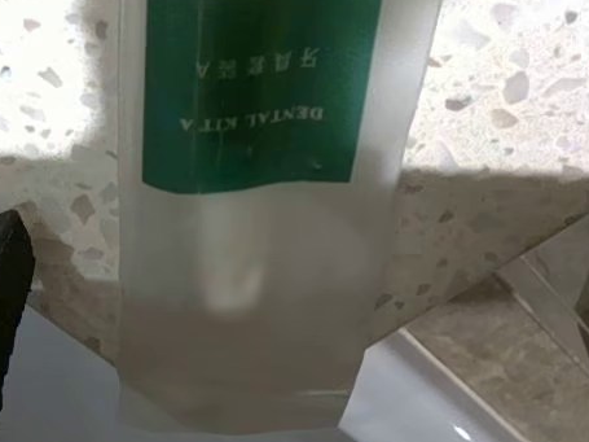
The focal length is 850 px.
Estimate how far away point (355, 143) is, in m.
0.114
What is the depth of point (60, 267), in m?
0.132
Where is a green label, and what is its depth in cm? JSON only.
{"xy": [255, 49], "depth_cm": 10.3}
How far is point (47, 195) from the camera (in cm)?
12.3
